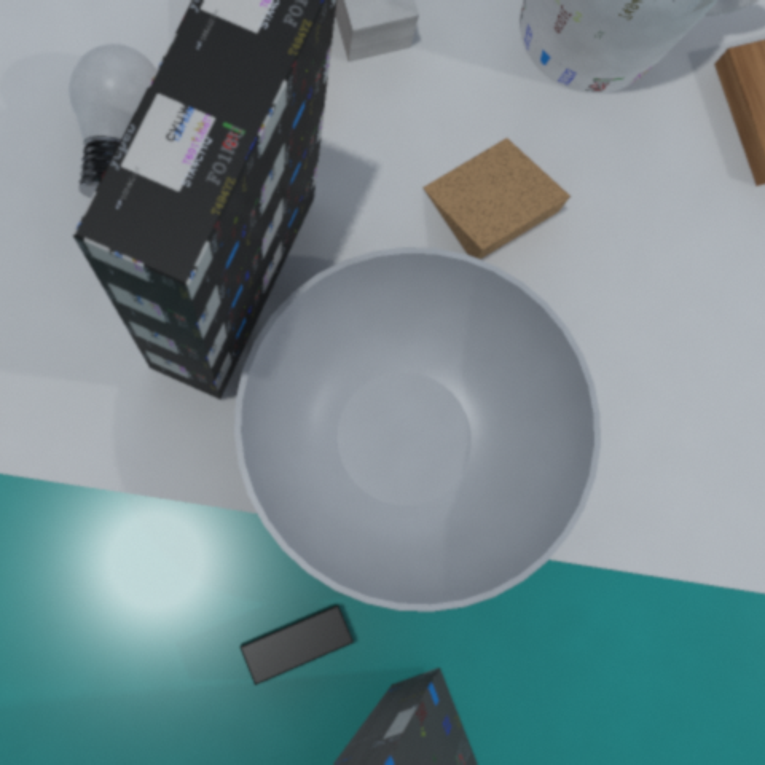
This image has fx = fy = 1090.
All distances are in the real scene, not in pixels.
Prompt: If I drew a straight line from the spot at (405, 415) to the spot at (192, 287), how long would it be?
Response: 23.3 cm

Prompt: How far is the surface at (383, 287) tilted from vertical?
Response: 32°

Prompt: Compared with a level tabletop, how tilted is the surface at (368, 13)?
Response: 0°

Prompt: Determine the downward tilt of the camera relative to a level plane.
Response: 78°

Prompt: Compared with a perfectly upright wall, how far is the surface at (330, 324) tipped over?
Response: 39°

